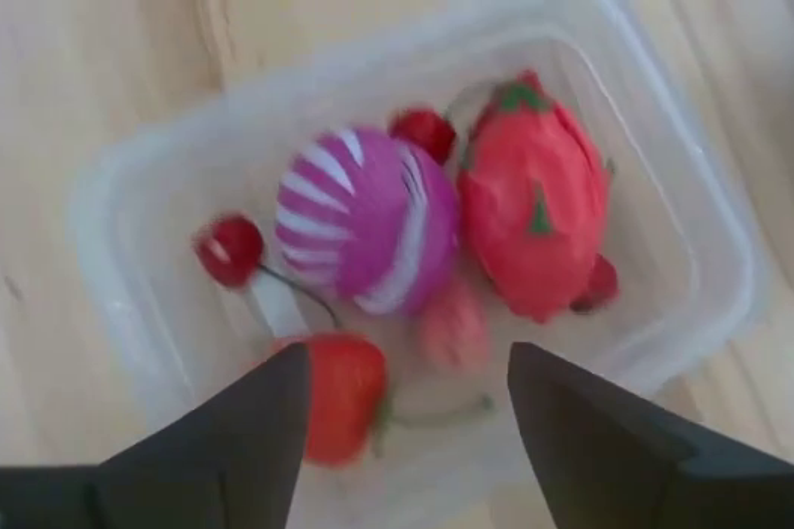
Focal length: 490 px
The striped ball width (inches)? Return JSON. Answer: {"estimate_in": 2.2}
would the red fruit near (229, 243) be more than 2 inches across
Return JSON. Answer: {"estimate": false}
